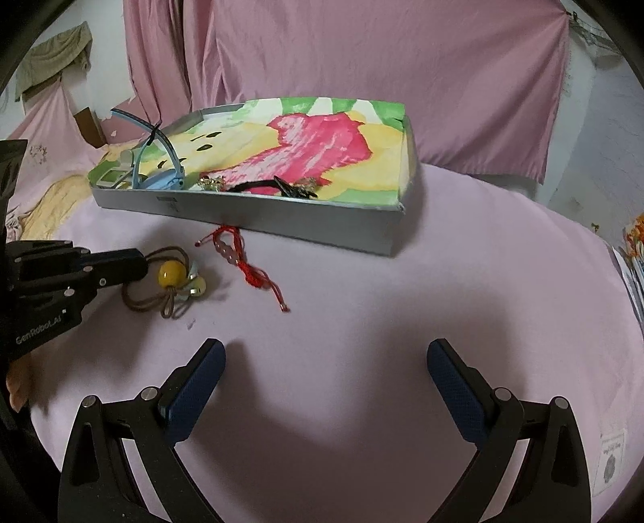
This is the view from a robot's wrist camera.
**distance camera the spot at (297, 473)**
It's roughly 79 millimetres from the lens.

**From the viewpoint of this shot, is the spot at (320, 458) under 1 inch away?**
No.

